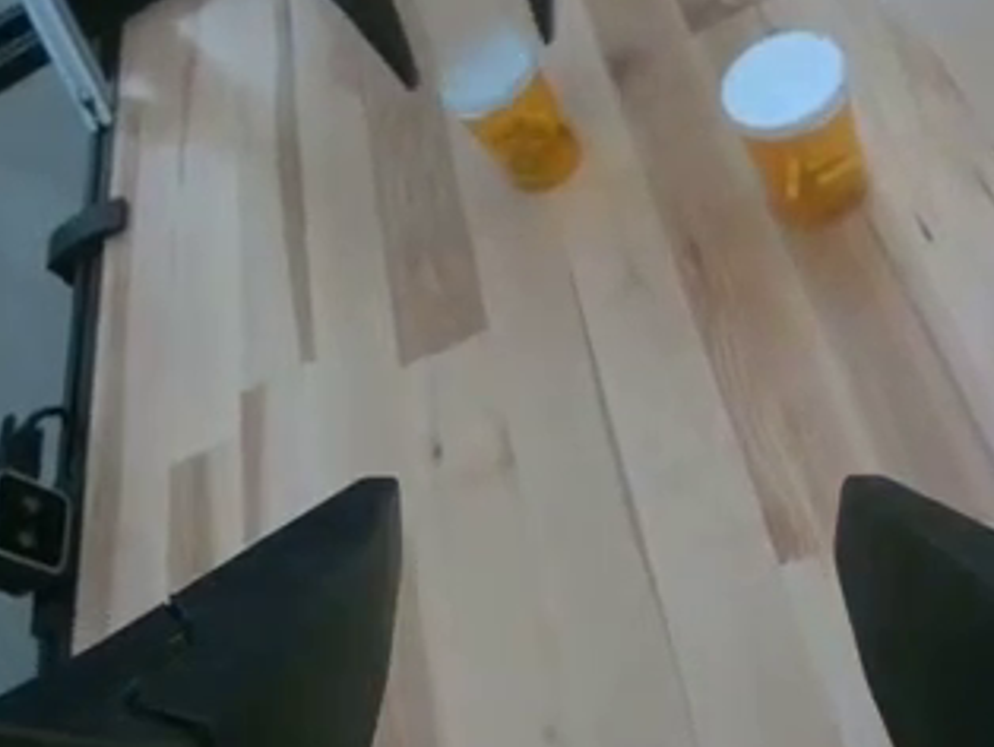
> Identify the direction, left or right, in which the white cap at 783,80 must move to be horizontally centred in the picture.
Left.
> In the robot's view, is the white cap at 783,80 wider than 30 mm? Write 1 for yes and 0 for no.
1
